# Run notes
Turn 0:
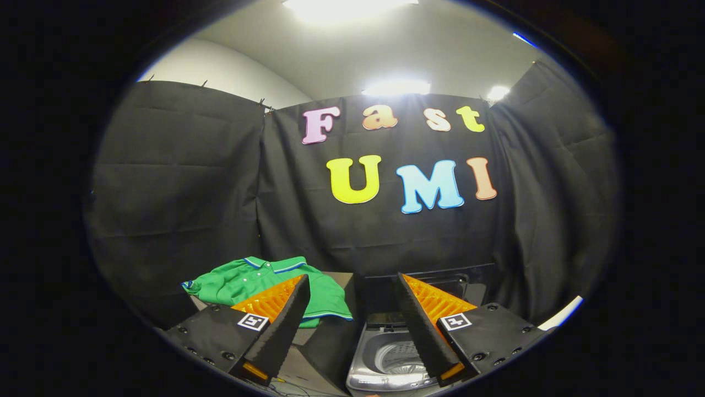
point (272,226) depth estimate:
100.3 centimetres
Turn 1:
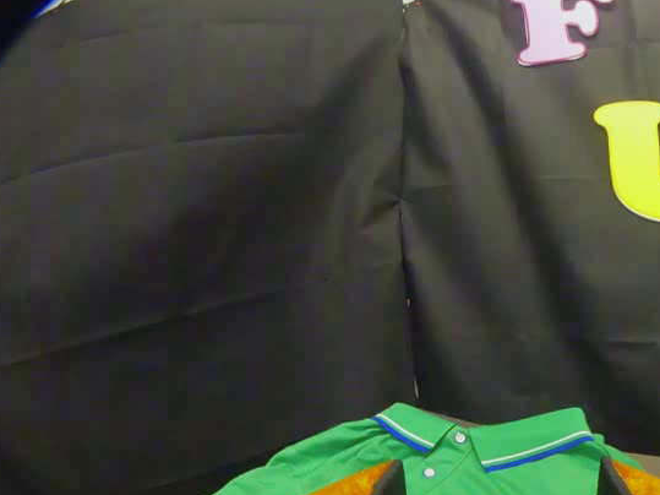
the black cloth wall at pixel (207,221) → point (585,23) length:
97.9 centimetres
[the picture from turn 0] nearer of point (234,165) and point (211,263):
Point (211,263)
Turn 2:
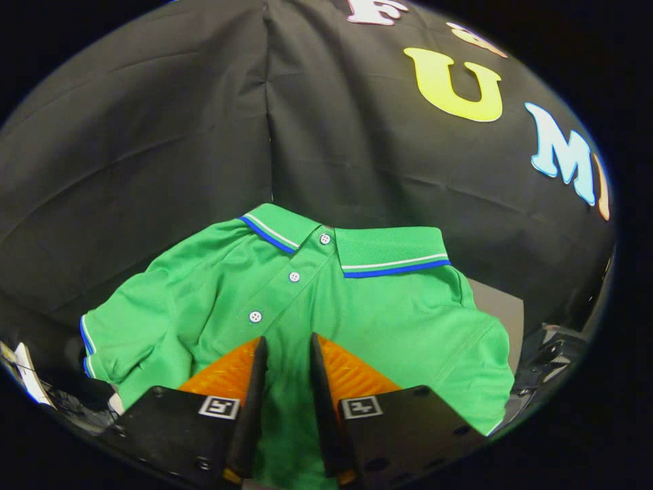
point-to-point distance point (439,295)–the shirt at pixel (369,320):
6.8 centimetres
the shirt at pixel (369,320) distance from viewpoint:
15.9 centimetres
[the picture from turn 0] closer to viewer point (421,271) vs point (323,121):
Point (421,271)
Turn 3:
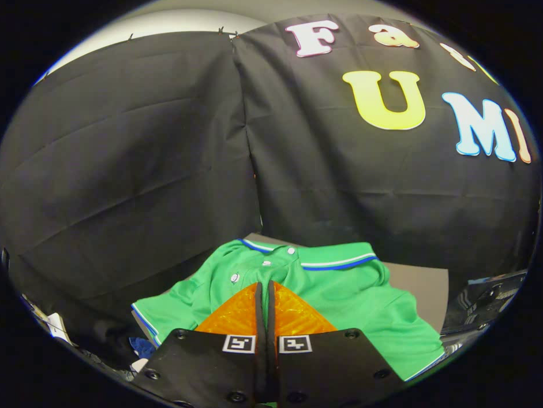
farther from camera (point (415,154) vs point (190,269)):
Point (190,269)
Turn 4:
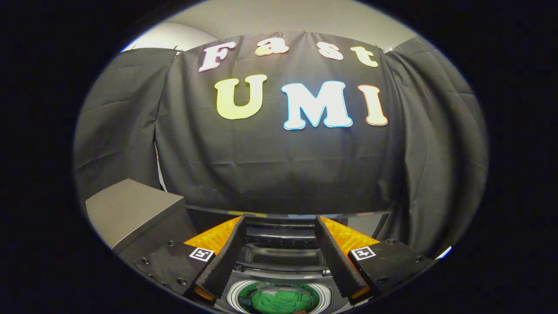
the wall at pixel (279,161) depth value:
74.8 centimetres
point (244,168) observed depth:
77.7 centimetres
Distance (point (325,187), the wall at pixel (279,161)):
29.9 centimetres
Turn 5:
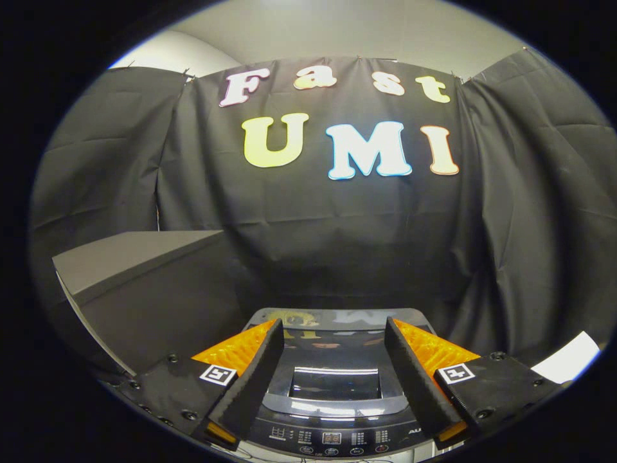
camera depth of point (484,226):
63.4 centimetres
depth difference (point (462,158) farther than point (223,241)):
39.2 centimetres
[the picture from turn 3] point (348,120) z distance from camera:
63.1 centimetres
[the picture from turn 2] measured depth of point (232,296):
17.3 centimetres
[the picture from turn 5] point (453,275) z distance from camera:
82.5 centimetres
